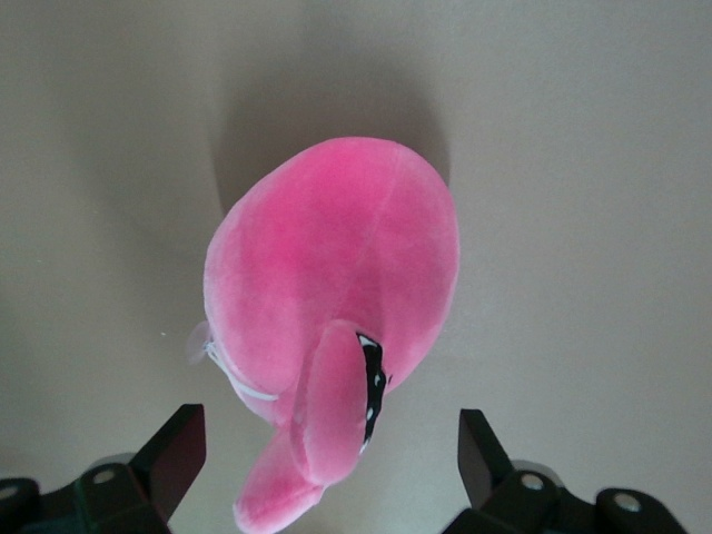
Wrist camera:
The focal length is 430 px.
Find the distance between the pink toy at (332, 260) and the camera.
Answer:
0.191 metres
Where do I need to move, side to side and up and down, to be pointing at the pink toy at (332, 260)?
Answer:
0.002 metres left, 0.064 metres up
